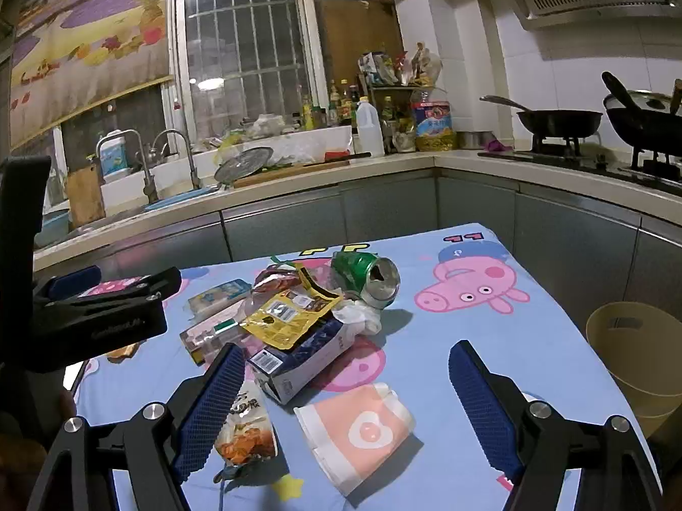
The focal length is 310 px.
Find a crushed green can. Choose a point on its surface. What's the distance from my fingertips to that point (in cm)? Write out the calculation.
Where the fingertips would meet: at (349, 354), depth ≈ 12.9 cm
Crushed green can: at (365, 278), depth ≈ 35.7 cm
Ahead = object depth - fingertip depth = 35.7 - 12.9 = 22.8 cm
Right of the fingertips ≈ 2.1 cm
Down from the fingertips ≈ -2.5 cm
Straight-line distance = √(ahead² + right² + down²) = √(22.8² + 2.1² + (-2.5)²) = 23.0 cm
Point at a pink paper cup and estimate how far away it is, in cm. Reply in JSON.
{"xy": [361, 430], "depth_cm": 22.3}
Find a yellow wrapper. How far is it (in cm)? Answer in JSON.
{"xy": [287, 318], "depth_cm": 34.1}
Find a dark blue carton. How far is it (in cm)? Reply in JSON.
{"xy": [300, 359], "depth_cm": 29.8}
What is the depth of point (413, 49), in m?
1.310
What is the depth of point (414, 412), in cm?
26.6
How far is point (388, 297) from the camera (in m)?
0.370
